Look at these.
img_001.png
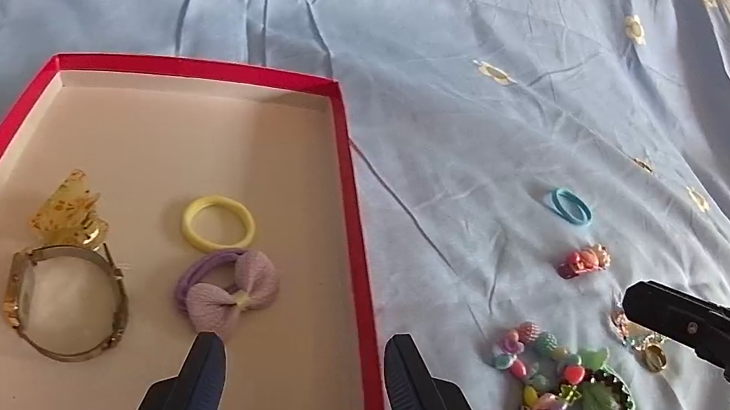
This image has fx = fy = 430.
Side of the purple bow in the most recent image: left.
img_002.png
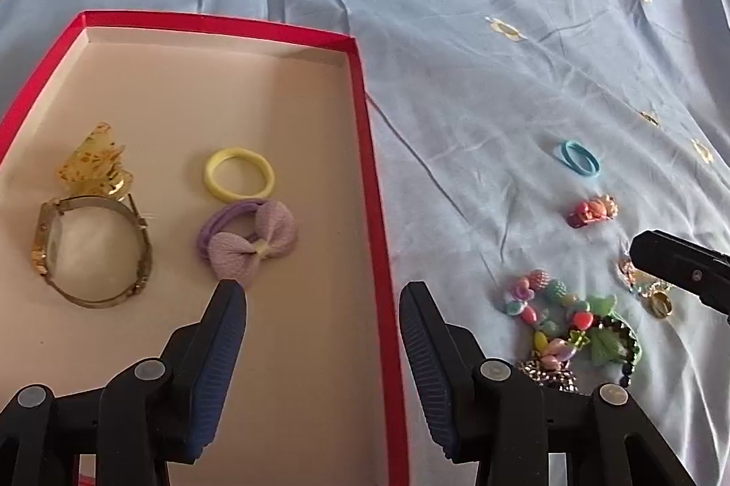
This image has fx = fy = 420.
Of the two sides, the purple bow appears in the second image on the left.
